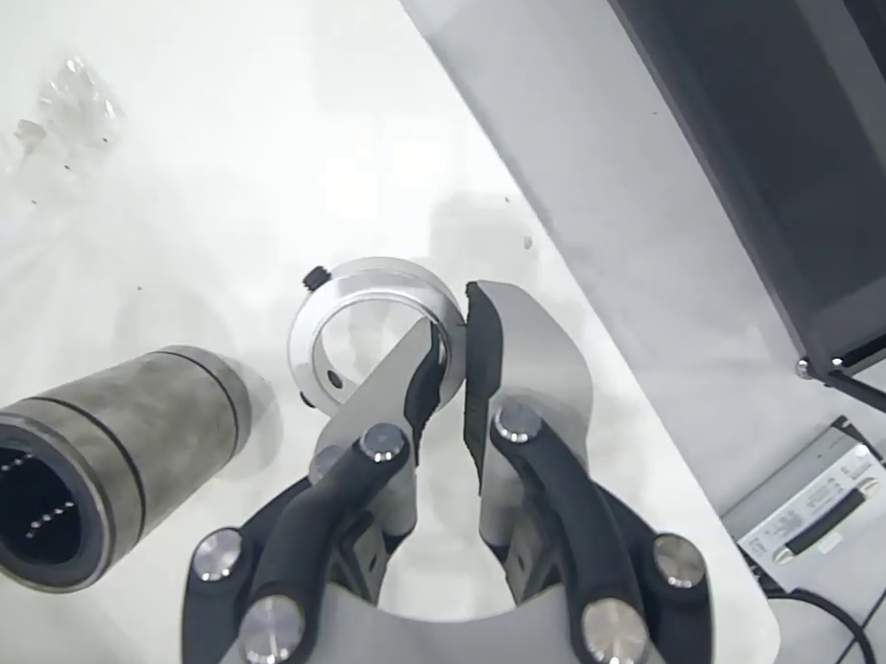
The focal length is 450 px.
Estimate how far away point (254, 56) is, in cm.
14.9
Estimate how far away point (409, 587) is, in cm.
18.1
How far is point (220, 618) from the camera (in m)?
0.06
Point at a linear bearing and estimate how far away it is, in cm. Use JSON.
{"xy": [94, 470], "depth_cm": 10.7}
